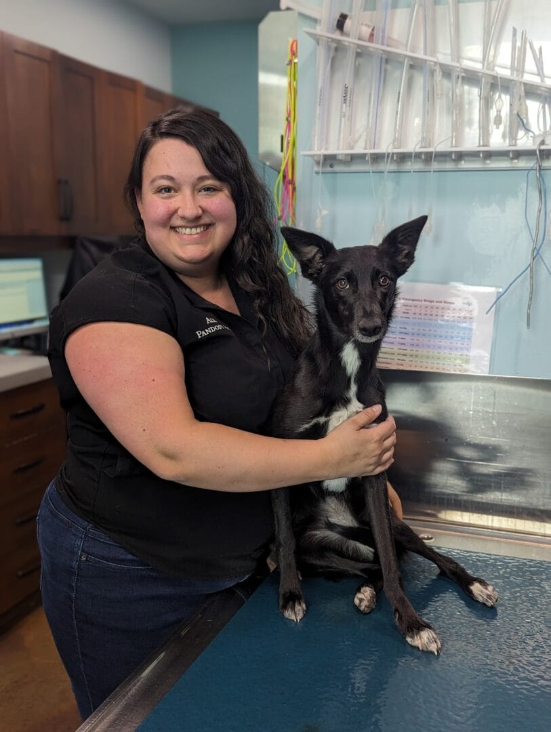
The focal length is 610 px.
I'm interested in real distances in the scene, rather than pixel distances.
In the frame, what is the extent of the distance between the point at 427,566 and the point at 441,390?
440 mm

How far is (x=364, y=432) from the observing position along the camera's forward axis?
105 cm

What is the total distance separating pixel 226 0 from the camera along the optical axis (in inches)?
173

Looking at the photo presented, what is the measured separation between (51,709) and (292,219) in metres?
1.84

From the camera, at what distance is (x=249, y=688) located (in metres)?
0.82

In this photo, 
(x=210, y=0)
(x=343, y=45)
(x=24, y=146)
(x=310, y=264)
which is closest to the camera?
(x=310, y=264)

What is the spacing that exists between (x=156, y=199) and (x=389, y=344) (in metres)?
0.75

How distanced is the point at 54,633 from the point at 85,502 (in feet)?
0.98

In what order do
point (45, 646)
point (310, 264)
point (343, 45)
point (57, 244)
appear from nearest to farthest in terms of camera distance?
point (310, 264), point (343, 45), point (45, 646), point (57, 244)

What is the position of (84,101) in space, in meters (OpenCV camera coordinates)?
(-1.10, -1.52, 3.51)

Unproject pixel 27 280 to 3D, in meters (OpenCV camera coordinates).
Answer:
(-1.34, -0.46, 3.31)

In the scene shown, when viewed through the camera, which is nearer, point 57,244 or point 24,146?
point 24,146

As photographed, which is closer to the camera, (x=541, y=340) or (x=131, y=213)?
(x=131, y=213)

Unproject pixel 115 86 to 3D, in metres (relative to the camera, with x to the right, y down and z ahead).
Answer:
(-0.99, -1.73, 3.79)

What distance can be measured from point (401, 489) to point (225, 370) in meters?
0.67

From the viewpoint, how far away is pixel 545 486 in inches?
55.4

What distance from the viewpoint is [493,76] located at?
1395mm

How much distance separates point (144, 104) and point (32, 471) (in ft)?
8.57

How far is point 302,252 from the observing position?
1.25m

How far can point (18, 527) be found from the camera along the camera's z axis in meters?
2.61

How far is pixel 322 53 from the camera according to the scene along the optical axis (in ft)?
4.96

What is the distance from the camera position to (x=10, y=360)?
2840 millimetres

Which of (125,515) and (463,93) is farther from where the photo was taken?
(463,93)
